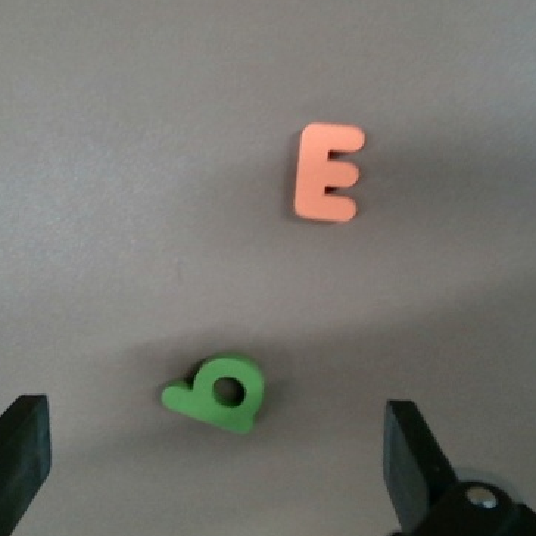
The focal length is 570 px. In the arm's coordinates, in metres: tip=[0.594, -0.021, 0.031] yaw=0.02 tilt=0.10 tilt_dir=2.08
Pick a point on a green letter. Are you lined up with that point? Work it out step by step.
Green letter: at (215, 392)
Spot straight below the gripper: (229, 387)
Gap right in the picture ~ -0.004 m
Gap up in the picture ~ -0.001 m
Picture right, in the arm's axes = (cos(yaw), sin(yaw)) = (cos(0.02), sin(0.02)) = (1.000, 0.020)
Picture up, in the arm's axes = (-sin(yaw), cos(yaw)) = (-0.020, 1.000)
Move = gap right * picture right + gap up * picture up = -0.004 * (1.000, 0.020) + (-0.001) * (-0.020, 1.000) = (-0.004, -0.001) m
New position = tip + move = (0.594, -0.021) + (-0.004, -0.001) = (0.590, -0.022) m
Distance to move = sqrt((-0.004)**2 + (-0.001)**2) = 0.004 m
Lined up (within 0.02 m)? 0.004 < 0.02, so yes
